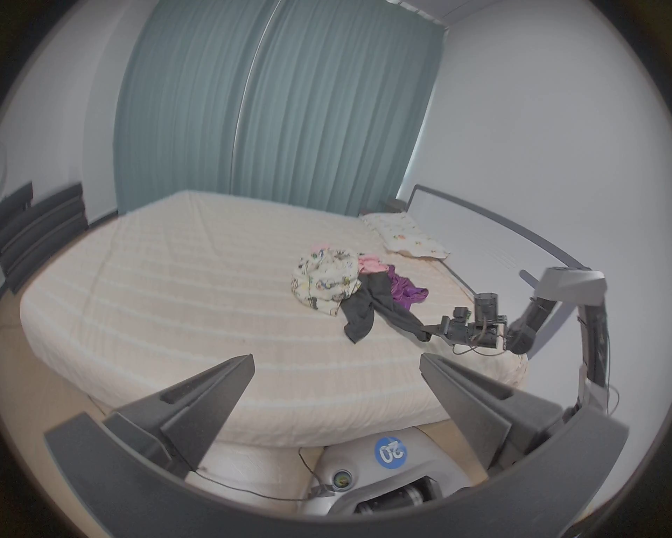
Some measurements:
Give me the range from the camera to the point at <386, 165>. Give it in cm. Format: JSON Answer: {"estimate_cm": 168.7}
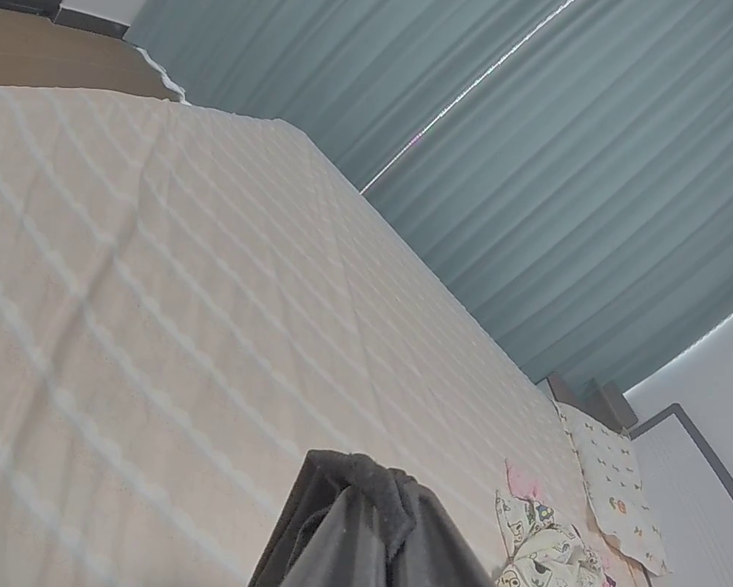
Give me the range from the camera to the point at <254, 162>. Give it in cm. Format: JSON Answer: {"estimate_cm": 88.3}
